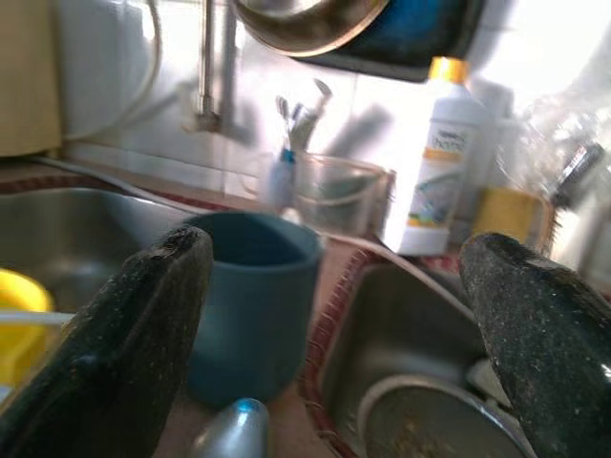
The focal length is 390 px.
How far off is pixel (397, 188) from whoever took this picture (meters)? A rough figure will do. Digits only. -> 0.46
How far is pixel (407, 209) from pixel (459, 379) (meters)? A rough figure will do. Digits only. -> 0.23
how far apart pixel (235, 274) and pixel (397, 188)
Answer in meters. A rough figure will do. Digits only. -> 0.33
